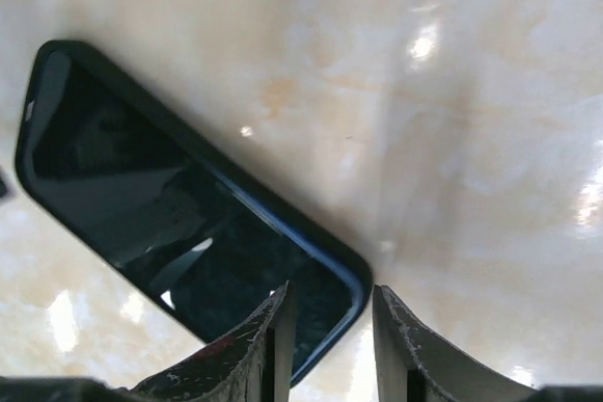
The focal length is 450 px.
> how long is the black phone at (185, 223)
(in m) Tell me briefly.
Around 0.154 metres long.
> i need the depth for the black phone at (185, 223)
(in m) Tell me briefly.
Approximately 0.174 metres.
